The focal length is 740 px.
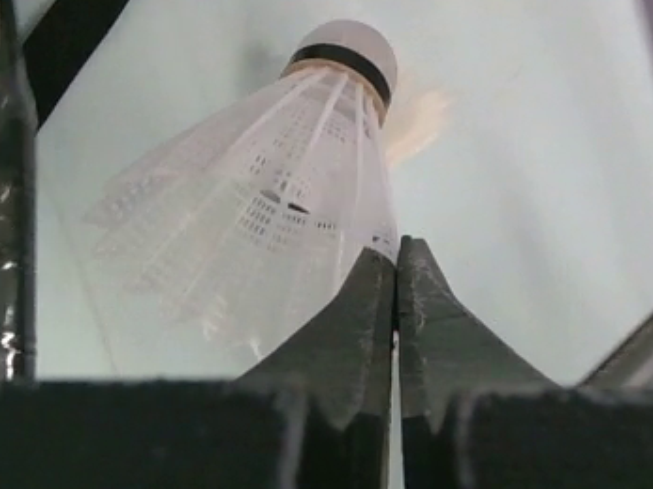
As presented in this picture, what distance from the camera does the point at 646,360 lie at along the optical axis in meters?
0.470

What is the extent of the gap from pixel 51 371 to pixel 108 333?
2.0 centimetres

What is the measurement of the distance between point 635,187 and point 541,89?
0.372 ft

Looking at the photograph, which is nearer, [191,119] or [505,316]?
[191,119]

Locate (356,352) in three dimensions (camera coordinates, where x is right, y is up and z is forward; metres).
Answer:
(0.004, -0.013, 0.091)

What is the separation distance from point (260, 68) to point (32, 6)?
0.087 m

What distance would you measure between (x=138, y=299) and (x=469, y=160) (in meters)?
0.186

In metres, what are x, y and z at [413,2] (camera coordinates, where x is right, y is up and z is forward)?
(0.043, 0.119, 0.350)

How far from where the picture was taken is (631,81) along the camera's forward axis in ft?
1.574

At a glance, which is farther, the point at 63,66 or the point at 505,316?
the point at 505,316

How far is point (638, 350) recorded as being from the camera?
0.466 m

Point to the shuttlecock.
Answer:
[260,209]

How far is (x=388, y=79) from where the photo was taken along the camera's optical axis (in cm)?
17.6

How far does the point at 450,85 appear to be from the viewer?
1.195 ft

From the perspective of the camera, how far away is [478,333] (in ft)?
0.318

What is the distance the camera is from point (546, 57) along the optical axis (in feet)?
1.373

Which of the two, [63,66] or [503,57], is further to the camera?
[503,57]

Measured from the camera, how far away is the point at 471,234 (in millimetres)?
368
